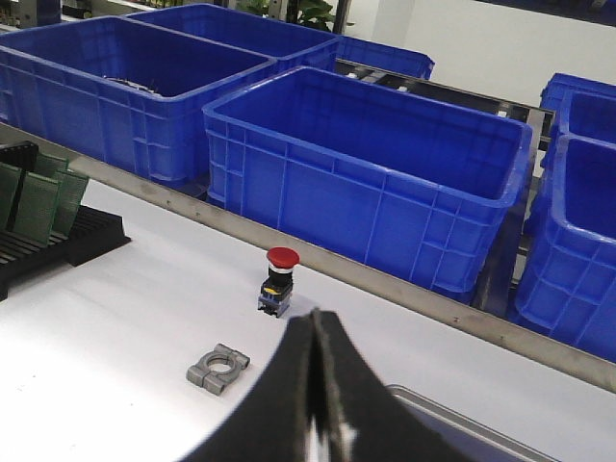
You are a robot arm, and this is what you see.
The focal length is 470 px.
[request] What's the camera's distance to point [531, 316]?
Options: 57.7 cm | 34.9 cm
[reply] 57.7 cm
[request] Depth check: which is nearer the camera, point [147, 89] or point [472, 345]?
Options: point [472, 345] | point [147, 89]
[reply] point [472, 345]
[request] Would you say point [121, 366] or point [128, 136] is farther from the camera?
Options: point [121, 366] | point [128, 136]
[reply] point [128, 136]
[request] Which object has the greater depth, point [498, 441] or point [134, 151]?
Options: point [134, 151] | point [498, 441]
[reply] point [134, 151]
[request] How far is it from point [472, 345] over to point [128, 136]?
Options: 150.1 cm | 58.2 cm | 93.4 cm | 36.2 cm
[reply] 58.2 cm
[request] Please give distance of point [531, 316] from point [121, 366].
Options: 91.7 cm | 46.5 cm | 33.1 cm | 65.3 cm
[reply] 46.5 cm
[request] distance from point [498, 441] to point [134, 151]?
Options: 30.5 cm | 63.1 cm
[reply] 63.1 cm
